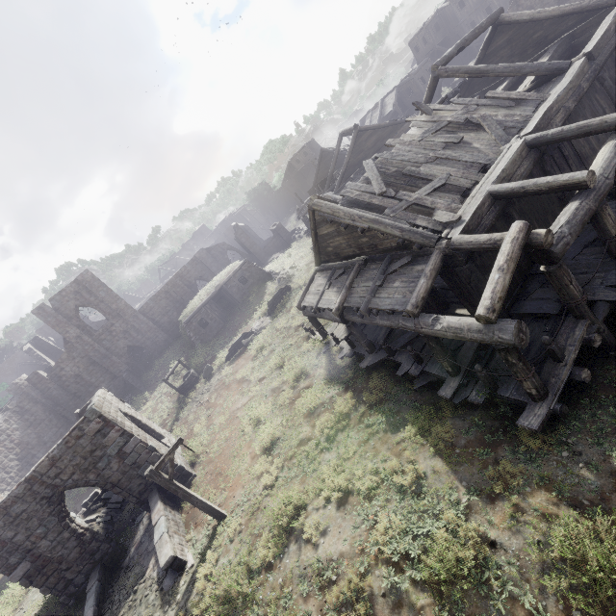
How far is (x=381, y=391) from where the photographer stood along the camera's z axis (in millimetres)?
11688

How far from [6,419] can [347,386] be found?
2905 cm

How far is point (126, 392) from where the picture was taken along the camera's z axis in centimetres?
2936

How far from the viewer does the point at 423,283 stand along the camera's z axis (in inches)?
356

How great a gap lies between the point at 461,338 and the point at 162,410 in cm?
2336

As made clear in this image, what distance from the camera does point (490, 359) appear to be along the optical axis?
923 centimetres

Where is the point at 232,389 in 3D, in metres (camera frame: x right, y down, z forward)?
(-4.95, 5.33, 20.17)

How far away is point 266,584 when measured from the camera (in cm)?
797

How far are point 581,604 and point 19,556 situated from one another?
17.4 meters

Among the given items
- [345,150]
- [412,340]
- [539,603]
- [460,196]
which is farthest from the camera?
[345,150]

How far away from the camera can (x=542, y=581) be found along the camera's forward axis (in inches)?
210

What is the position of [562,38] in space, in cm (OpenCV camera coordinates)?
(1146, -1211, 1387)

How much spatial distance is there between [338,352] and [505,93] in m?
12.8

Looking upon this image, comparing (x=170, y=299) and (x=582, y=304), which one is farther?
(x=170, y=299)

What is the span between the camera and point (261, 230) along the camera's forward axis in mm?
67375

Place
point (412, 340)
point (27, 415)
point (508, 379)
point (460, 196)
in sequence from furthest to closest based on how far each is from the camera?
point (27, 415), point (412, 340), point (460, 196), point (508, 379)

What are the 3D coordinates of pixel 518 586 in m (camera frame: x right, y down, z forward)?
(3.73, 4.94, 5.46)

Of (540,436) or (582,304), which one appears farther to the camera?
(582,304)

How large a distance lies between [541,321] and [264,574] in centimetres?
1032

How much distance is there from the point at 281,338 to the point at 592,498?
671 inches

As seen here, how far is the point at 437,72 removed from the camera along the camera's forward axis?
564 inches

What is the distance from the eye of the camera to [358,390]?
1281cm
